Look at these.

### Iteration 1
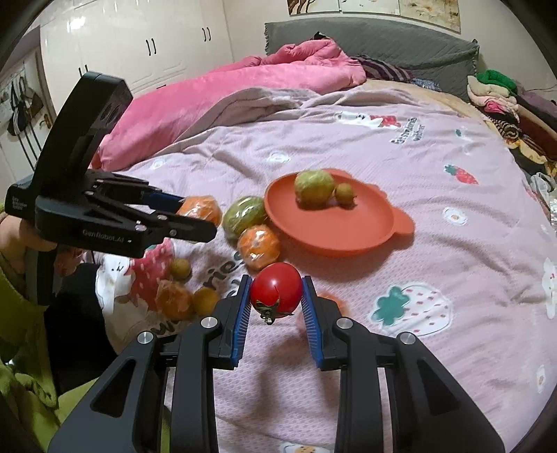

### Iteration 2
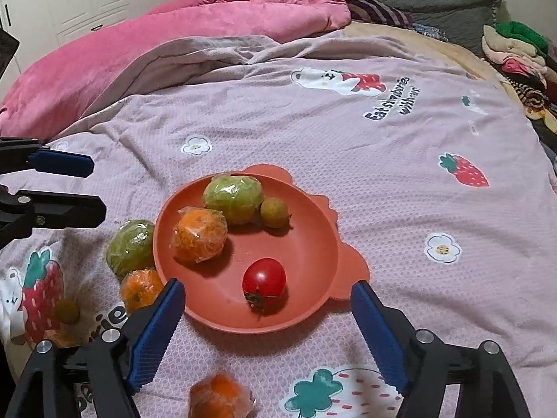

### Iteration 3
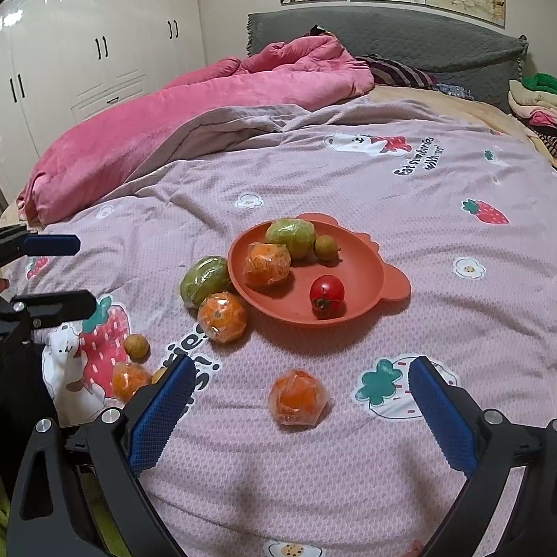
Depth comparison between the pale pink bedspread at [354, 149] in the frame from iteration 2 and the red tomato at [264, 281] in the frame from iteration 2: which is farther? the pale pink bedspread
